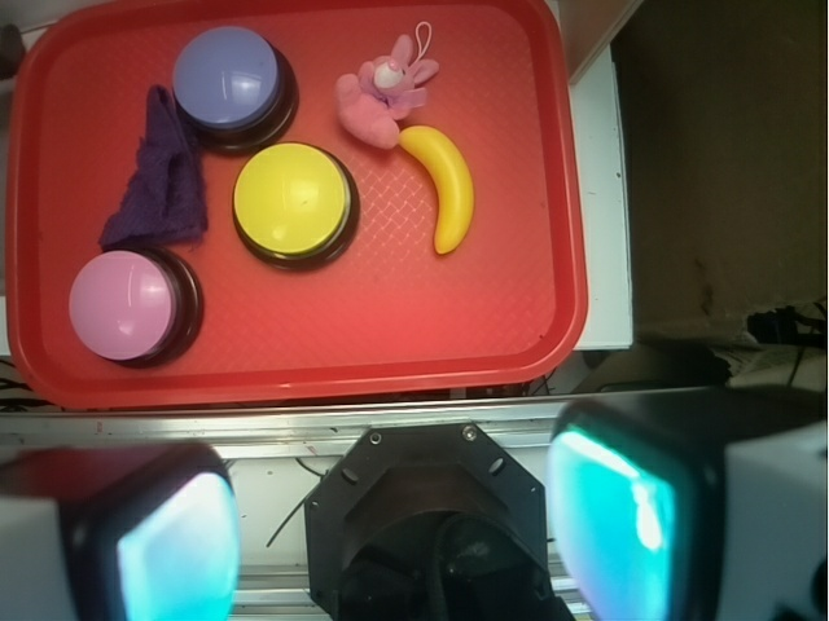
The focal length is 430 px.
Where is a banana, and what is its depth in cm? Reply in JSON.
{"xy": [424, 142], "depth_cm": 30.2}
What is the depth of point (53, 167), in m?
0.316
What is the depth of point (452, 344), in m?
0.313
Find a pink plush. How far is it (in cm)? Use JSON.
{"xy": [393, 76], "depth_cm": 28.4}
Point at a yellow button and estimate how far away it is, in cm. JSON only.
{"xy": [292, 197], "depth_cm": 28.2}
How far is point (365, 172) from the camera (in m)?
0.318
